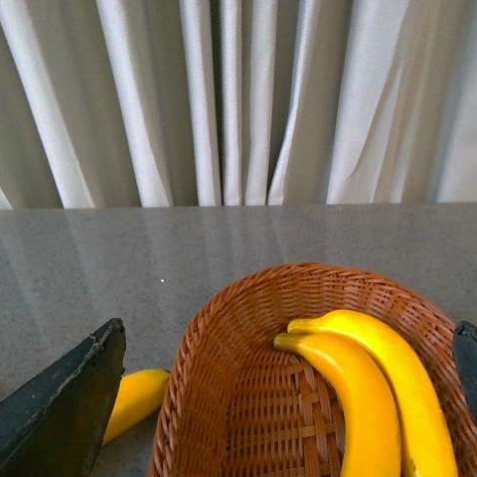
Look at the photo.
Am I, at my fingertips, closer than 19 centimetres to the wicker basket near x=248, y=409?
No
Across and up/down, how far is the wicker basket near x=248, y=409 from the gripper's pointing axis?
Left: 1.5 centimetres, down: 22.1 centimetres
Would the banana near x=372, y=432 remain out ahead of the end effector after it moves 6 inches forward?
No
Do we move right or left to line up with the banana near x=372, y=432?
Right
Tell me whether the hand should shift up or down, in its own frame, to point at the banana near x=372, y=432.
Down
